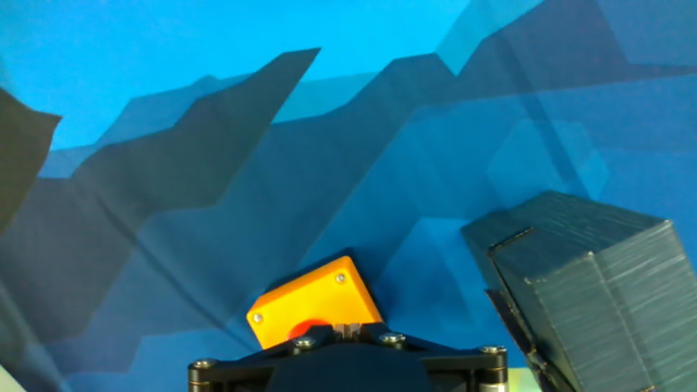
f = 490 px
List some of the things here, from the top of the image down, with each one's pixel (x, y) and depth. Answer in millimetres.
dark gray box: [608, 293], 241 mm
yellow emergency stop box: [334, 293], 339 mm

